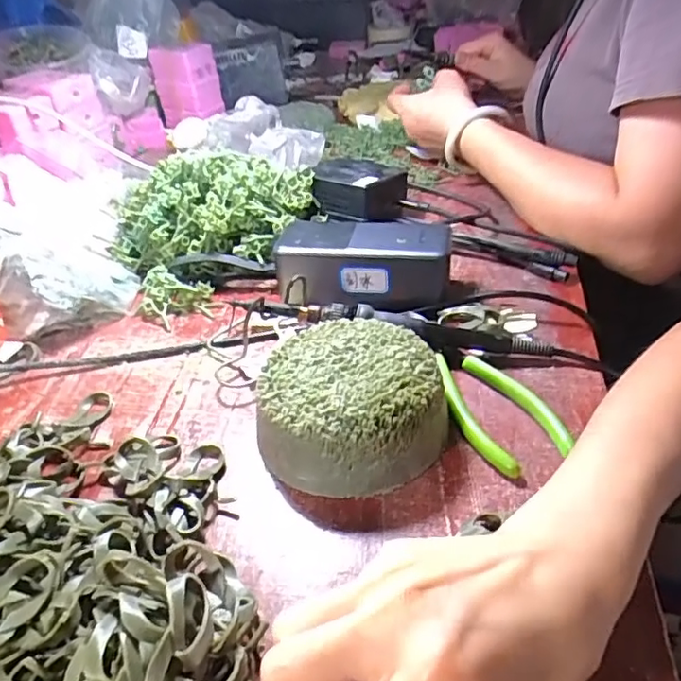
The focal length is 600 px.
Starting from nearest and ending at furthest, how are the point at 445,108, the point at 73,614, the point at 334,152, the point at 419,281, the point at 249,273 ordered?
the point at 73,614 → the point at 419,281 → the point at 249,273 → the point at 445,108 → the point at 334,152

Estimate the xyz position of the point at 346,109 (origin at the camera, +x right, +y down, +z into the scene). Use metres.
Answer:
(0.008, -0.308, 0.795)

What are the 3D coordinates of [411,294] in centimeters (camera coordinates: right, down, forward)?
(5.3, -3.4, 44.2)

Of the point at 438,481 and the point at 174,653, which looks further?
the point at 438,481

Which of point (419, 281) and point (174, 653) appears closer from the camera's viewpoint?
point (174, 653)

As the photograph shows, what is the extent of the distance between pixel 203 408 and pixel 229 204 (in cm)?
18.9

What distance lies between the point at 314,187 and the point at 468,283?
163 millimetres

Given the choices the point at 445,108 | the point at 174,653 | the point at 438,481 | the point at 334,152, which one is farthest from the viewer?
the point at 334,152

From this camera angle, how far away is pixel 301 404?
31.5 cm

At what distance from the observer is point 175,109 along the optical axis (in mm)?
792

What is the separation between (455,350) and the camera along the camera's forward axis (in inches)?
15.55

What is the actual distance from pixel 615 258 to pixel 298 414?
1.020ft

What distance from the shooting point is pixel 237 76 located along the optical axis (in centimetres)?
83.3

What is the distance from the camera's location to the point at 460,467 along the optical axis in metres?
0.328

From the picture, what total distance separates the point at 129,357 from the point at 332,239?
0.169 meters

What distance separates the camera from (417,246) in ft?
1.409

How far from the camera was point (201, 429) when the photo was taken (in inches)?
14.39

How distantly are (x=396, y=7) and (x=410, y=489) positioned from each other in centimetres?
102.8

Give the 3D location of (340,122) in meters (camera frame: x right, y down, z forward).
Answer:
(0.001, -0.288, 0.789)

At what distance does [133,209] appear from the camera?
0.519 m

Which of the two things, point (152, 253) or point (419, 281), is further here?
point (152, 253)

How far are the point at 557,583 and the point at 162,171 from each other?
0.448 m

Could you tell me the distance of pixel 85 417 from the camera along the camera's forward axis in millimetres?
380
